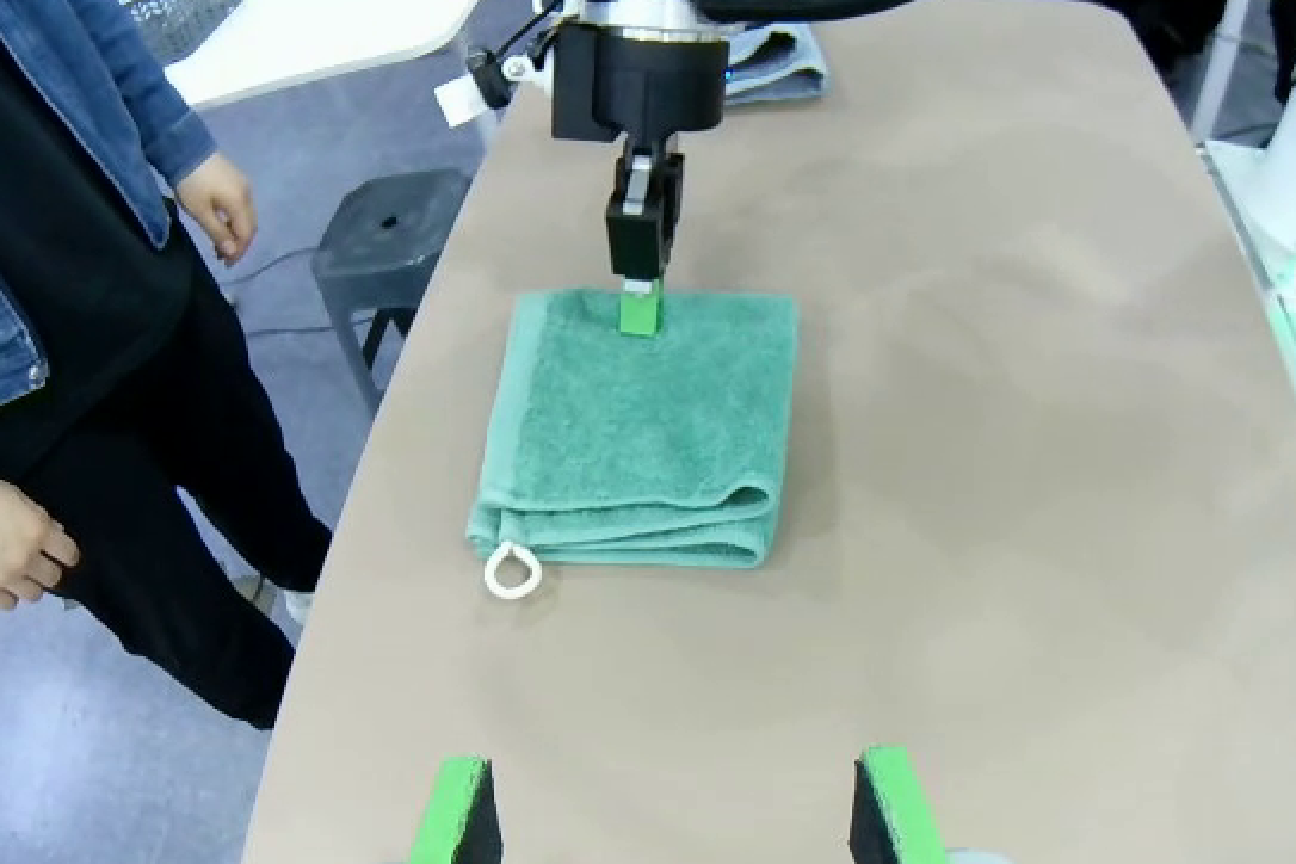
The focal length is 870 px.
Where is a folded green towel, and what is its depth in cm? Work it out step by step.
Location: (643, 426)
Opposite edges: (489, 422), (787, 432)
Apparent size = sqrt((787 - 489)**2 + (432 - 422)**2) = 298 px
Physical size ~ 16.9 cm
Distance = focal length * physical size / apparent size = 870 * 16.9 / 298 = 49.3 cm
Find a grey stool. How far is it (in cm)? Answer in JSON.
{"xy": [404, 220], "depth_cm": 136.9}
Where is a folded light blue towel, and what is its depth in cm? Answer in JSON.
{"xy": [774, 60], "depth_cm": 62.9}
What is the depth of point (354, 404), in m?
1.753
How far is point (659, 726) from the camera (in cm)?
41.2
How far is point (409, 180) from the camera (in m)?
1.427
